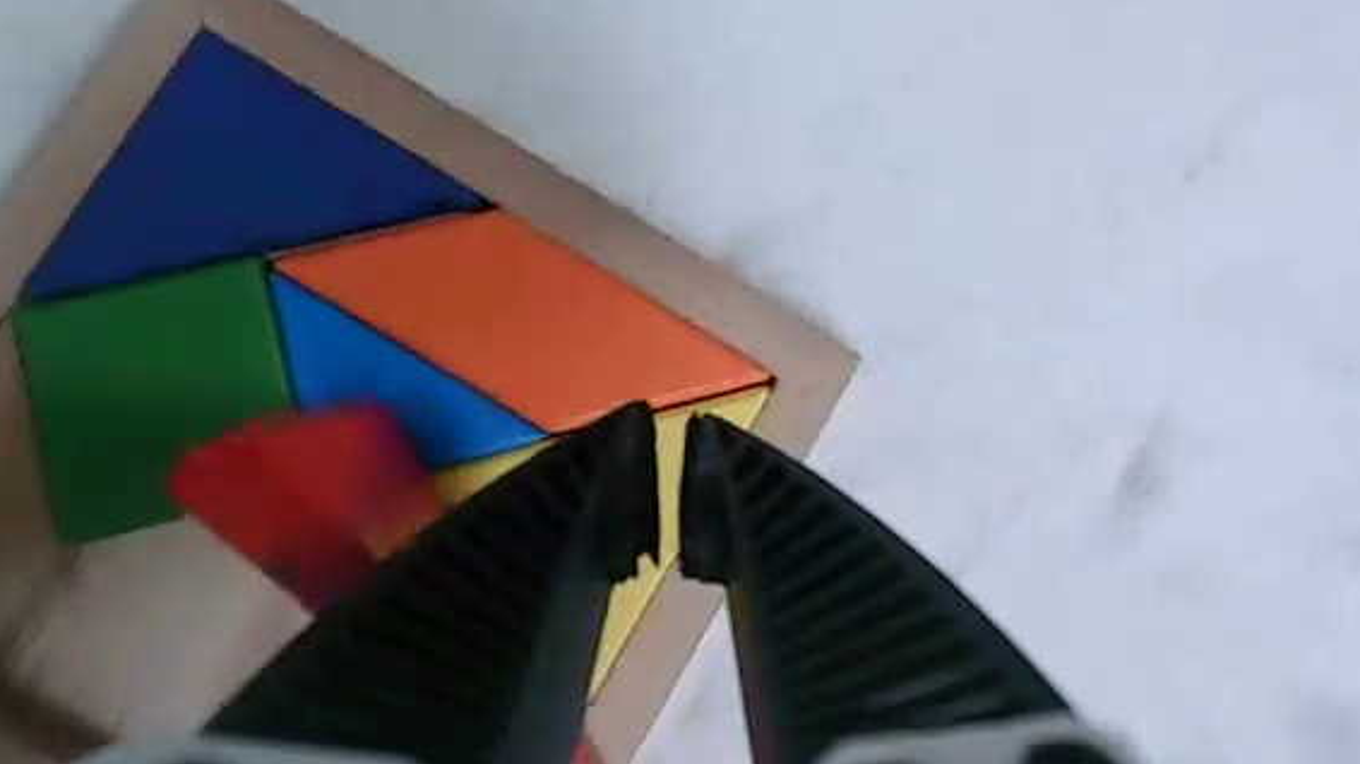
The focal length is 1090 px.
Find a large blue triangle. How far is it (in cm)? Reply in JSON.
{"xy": [215, 164], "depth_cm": 18.0}
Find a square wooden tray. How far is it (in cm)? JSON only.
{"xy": [640, 258], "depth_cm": 18.6}
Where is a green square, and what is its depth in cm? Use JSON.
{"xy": [142, 392], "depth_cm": 17.5}
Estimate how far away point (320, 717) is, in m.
0.083
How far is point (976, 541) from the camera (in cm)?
19.3
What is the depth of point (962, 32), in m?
0.203
